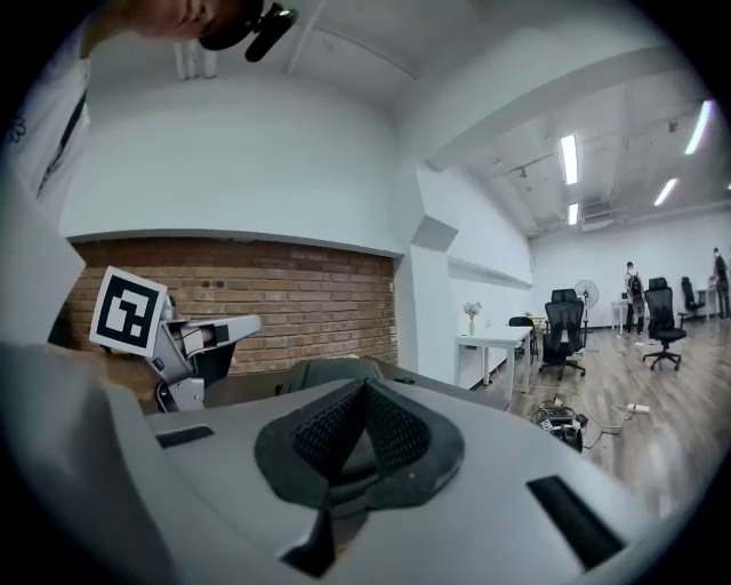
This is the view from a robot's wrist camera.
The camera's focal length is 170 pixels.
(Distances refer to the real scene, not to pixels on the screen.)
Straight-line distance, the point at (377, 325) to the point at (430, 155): 50.5in.
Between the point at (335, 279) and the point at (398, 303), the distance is 18.7in.
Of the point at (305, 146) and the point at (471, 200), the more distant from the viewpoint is the point at (471, 200).
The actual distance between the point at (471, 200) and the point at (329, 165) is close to 75.5in.
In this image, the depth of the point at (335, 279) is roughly 40.0in.
